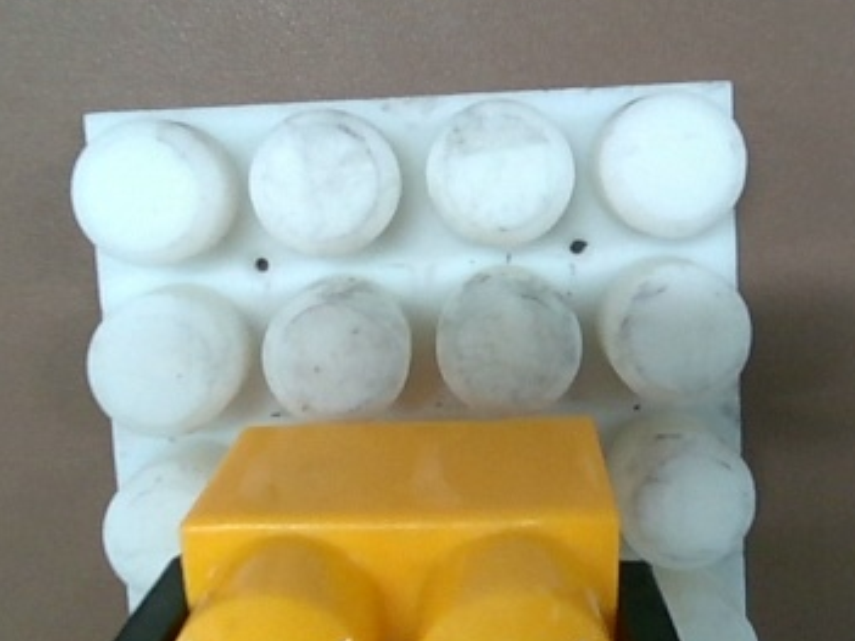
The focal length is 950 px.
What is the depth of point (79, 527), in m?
0.198
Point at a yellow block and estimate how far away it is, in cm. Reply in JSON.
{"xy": [427, 566], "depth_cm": 13.3}
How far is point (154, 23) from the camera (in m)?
0.188
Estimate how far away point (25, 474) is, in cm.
19.6
